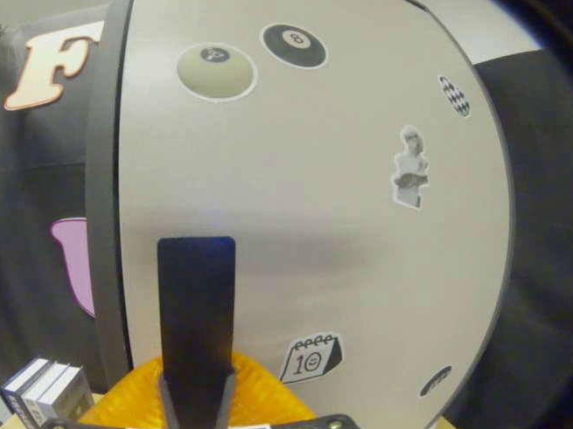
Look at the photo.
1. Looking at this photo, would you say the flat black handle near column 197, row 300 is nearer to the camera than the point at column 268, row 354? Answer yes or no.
yes
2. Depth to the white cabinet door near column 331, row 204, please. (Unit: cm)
It's about 15.6 centimetres away.
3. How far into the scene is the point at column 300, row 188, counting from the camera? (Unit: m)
The point at column 300, row 188 sits about 0.148 metres away.
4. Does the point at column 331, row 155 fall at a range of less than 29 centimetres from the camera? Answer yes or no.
yes
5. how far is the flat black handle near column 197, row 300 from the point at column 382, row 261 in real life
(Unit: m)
It comes to 0.119 metres.
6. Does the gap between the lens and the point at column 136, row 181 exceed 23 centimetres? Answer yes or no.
no
